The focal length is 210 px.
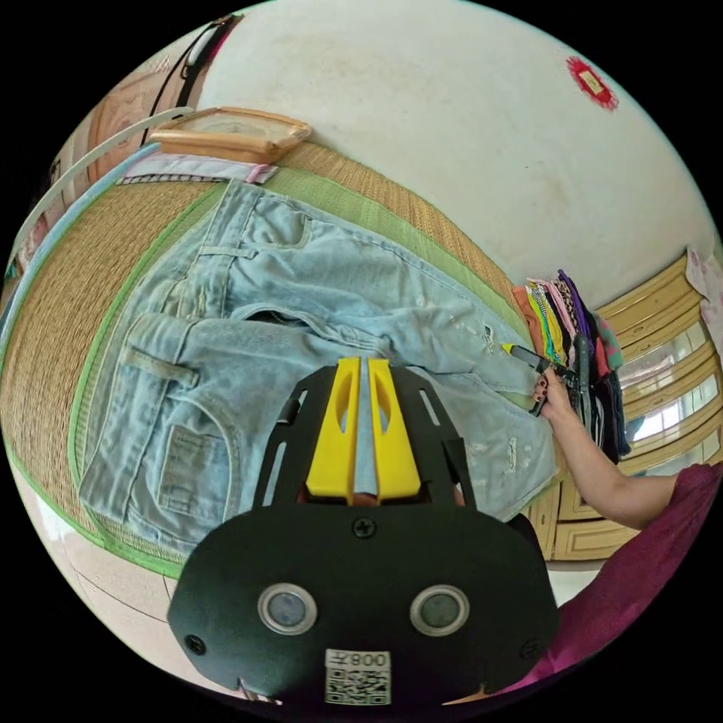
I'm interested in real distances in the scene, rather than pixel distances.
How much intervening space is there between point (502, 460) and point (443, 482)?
466 millimetres

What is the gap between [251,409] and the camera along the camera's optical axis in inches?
7.51

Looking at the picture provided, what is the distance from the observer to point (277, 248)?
24.8 centimetres

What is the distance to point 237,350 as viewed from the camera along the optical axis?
19.2 cm

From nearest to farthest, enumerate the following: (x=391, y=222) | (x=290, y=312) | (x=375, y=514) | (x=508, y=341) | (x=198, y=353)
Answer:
(x=375, y=514), (x=198, y=353), (x=290, y=312), (x=391, y=222), (x=508, y=341)

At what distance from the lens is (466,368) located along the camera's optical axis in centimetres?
38.1

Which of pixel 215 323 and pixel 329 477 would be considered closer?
pixel 329 477

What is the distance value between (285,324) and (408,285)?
11.06 inches

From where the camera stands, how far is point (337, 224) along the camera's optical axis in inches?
13.99

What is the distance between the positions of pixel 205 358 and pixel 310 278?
174 mm

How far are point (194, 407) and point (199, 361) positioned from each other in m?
0.045

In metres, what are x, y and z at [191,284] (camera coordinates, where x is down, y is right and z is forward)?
(-0.100, -0.212, 0.194)

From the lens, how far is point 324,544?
4.2cm

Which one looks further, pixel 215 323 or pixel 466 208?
pixel 466 208

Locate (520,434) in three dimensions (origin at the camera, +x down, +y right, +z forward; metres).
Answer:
(0.185, 0.426, 0.478)

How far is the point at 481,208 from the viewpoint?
2.229 feet

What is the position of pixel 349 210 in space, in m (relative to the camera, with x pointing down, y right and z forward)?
(-0.369, -0.038, 0.421)

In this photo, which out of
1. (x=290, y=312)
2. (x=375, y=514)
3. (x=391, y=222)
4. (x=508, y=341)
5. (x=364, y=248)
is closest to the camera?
(x=375, y=514)

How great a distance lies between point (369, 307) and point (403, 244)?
0.292 metres

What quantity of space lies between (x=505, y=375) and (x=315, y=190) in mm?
693

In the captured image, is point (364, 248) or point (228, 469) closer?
point (228, 469)

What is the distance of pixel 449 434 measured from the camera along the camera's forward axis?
78 mm

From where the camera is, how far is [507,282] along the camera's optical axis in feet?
3.127
